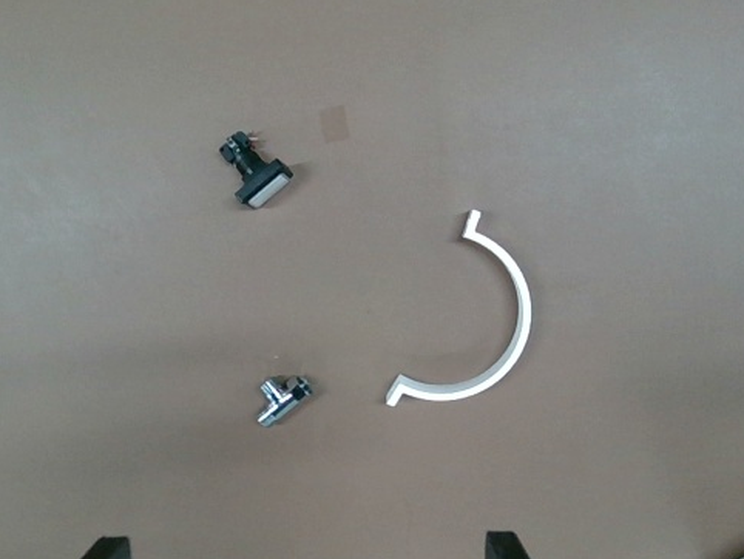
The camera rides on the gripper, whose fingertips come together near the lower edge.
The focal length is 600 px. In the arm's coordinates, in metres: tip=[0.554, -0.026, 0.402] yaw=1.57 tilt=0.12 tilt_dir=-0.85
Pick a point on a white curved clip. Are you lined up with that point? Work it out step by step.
White curved clip: at (403, 385)
Spot straight below the gripper: (378, 314)
Gap right in the picture ≈ 0.024 m
Gap up in the picture ≈ -0.064 m
Picture right, in the arm's axes = (cos(yaw), sin(yaw)) = (cos(1.57), sin(1.57)) = (0.001, 1.000)
Picture up, in the arm's axes = (-sin(yaw), cos(yaw)) = (-1.000, 0.001)
Move = gap right × picture right + gap up × picture up = 0.024 × (0.001, 1.000) + (-0.064) × (-1.000, 0.001) = (0.064, 0.024) m
Goal = tip + move = (0.554, -0.026) + (0.064, 0.024) = (0.618, -0.002) m
Distance to move = √(0.064² + 0.024²) = 0.068 m
Lined up (within 0.02 m)? 0.068 ≥ 0.02, so no
